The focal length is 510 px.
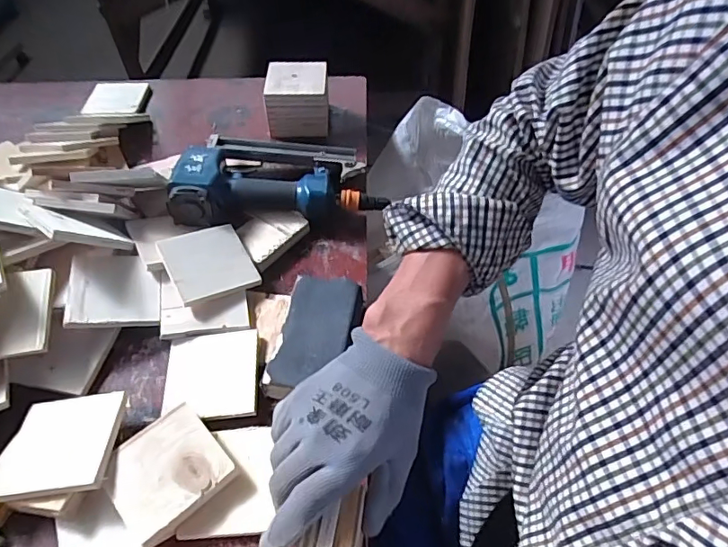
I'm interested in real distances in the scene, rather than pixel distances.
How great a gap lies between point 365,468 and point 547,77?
33.3 centimetres

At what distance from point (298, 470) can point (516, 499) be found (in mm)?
166

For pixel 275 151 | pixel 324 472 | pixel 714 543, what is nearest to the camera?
pixel 714 543

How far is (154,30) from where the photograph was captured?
5.100ft

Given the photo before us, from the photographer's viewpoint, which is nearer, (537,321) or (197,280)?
(197,280)

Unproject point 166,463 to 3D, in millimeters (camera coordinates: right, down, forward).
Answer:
(-168, 162, 431)

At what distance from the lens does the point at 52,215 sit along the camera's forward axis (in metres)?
0.550

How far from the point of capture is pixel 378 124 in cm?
179.7

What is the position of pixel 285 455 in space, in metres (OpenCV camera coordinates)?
(-0.056, 0.130, 0.362)

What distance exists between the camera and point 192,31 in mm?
2235

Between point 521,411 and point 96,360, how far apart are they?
1.365ft

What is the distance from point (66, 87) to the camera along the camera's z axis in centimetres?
86.6

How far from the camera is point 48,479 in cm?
41.9

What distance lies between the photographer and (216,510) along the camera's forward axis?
43.2 centimetres

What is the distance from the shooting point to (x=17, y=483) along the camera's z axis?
420mm

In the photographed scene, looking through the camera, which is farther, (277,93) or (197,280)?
(277,93)

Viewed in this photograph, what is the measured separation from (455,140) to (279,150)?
0.955 feet

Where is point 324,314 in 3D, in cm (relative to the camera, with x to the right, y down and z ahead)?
(-4.1, 4.2, 52.4)

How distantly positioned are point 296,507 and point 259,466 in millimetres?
125

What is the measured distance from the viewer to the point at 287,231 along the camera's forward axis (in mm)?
626

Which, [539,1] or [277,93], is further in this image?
[539,1]

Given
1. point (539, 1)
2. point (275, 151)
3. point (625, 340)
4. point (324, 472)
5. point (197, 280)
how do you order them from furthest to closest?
point (539, 1)
point (275, 151)
point (197, 280)
point (324, 472)
point (625, 340)

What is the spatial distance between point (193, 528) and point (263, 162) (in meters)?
0.459
